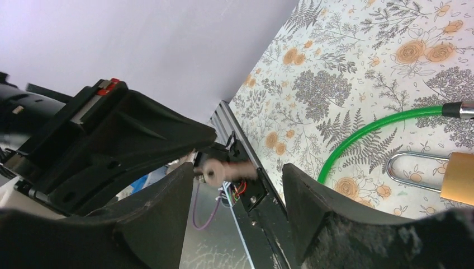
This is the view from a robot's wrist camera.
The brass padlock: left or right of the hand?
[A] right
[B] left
A
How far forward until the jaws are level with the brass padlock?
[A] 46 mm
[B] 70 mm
A
